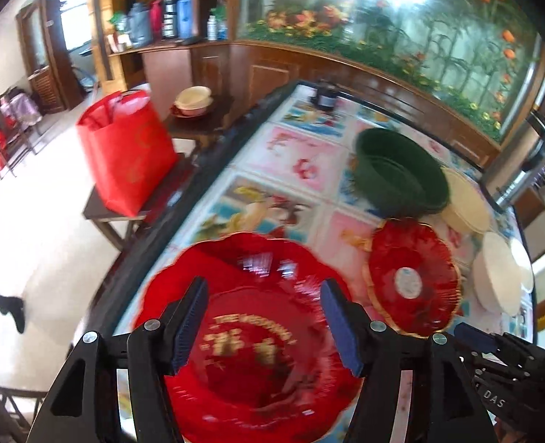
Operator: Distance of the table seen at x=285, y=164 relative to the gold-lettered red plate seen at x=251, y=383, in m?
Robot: 0.293 m
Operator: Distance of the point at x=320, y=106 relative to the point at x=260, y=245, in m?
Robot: 0.391 m
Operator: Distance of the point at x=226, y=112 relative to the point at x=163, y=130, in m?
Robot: 0.482 m
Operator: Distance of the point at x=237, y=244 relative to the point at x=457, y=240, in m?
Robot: 0.368 m
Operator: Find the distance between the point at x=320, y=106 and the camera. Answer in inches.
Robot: 18.0 in
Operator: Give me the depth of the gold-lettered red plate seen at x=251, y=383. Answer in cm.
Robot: 16.1 cm
